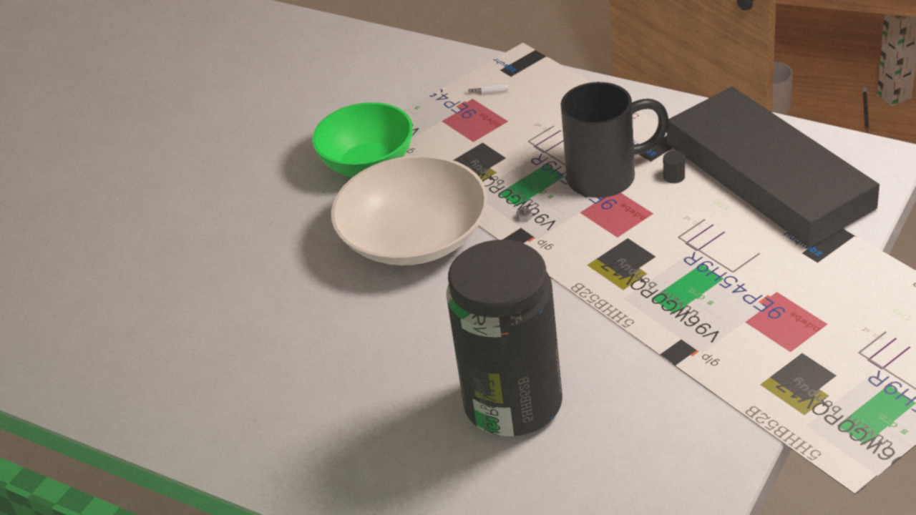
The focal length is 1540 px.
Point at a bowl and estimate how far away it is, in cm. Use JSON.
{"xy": [362, 136], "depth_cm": 155.0}
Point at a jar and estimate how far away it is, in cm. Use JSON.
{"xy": [504, 337], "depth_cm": 116.3}
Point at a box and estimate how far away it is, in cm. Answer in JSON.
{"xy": [773, 166], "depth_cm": 141.2}
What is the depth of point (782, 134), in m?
1.445
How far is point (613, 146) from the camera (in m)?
1.415
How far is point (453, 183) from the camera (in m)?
1.460
